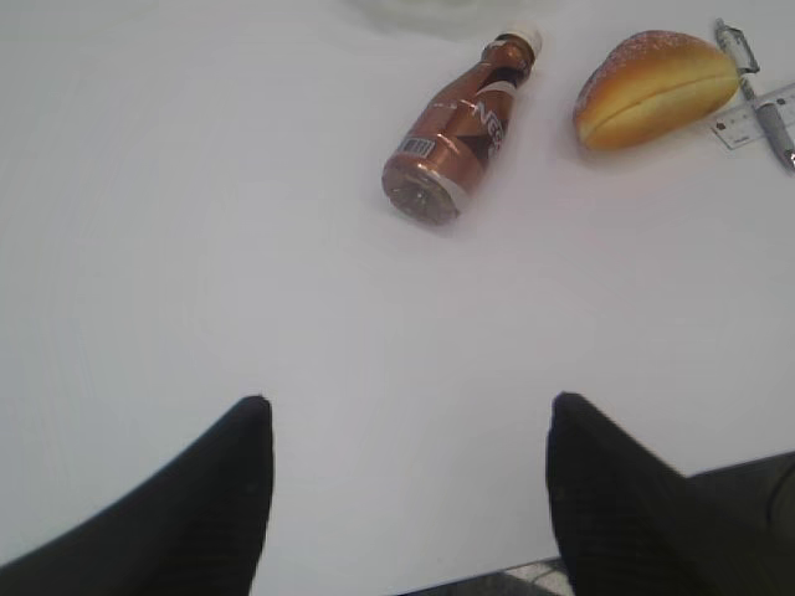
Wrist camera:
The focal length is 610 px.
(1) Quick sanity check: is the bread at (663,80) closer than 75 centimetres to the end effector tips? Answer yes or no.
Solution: Yes
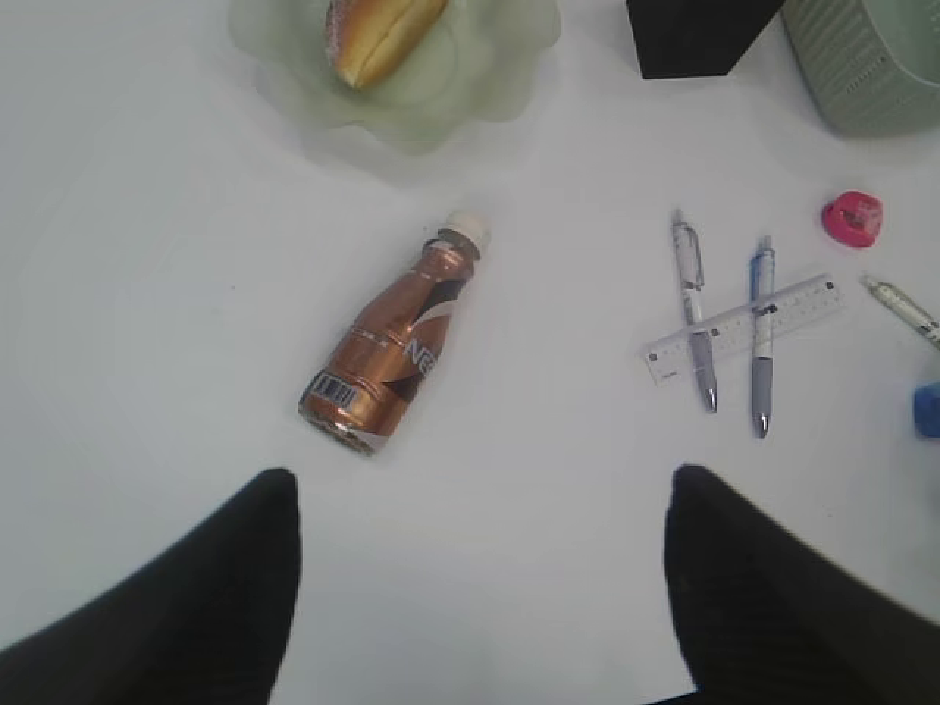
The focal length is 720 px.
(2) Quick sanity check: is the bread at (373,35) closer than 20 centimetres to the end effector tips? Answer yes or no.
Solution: No
